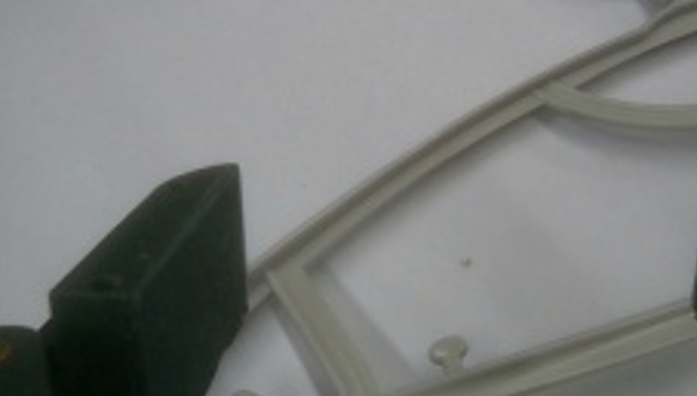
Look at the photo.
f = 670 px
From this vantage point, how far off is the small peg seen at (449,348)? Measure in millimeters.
It's roughly 190 mm from the lens.
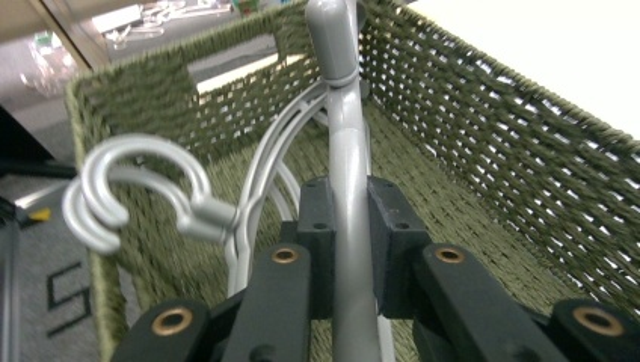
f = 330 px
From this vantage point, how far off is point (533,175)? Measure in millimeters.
It's roughly 217 mm from the lens.
